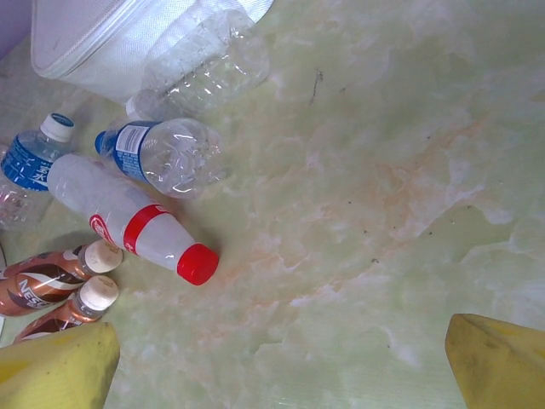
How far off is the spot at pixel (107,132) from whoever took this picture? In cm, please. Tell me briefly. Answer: Approximately 30.8 cm.
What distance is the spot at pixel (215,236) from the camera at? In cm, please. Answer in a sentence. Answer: The spot at pixel (215,236) sits about 28.2 cm away.
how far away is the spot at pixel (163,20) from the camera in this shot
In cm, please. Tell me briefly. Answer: Around 25.9 cm.
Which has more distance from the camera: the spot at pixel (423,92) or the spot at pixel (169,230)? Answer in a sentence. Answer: The spot at pixel (169,230) sits farther back.
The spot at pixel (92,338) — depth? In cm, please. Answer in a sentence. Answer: That's 8.3 cm.
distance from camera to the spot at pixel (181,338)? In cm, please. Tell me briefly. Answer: 28.6 cm, roughly.
